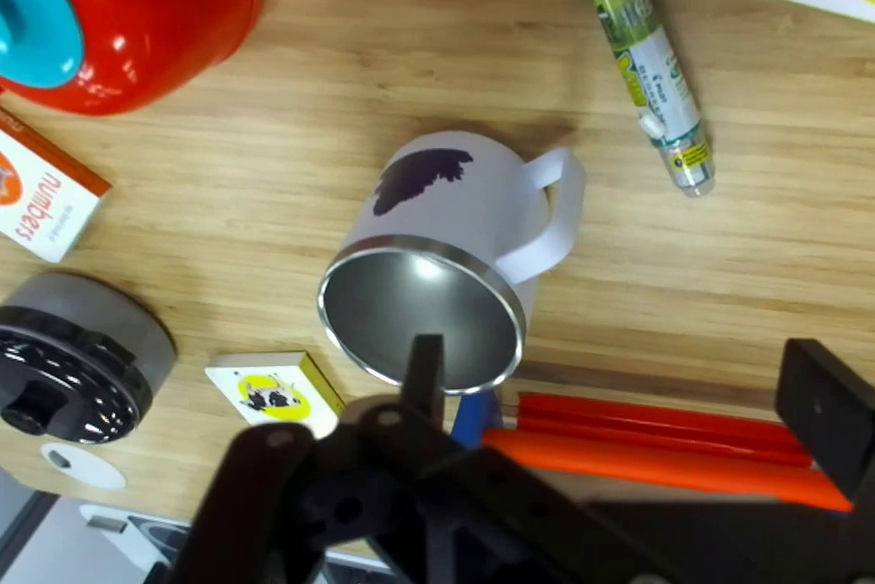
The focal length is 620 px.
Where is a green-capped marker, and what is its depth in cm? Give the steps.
Position in the image: (671, 122)
Opposite edges: (629, 91), (680, 71)
Apparent span = √((680 - 629)² + (91 - 71)²) = 55 px
Real span ≈ 2.1 cm
Depth = focal length × real span / apparent span = 620 × 2.1 / 55 = 23.7 cm
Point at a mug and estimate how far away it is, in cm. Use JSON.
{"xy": [456, 238], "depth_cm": 24.2}
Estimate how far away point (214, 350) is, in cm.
48.9
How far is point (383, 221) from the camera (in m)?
0.25
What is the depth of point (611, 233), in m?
0.34
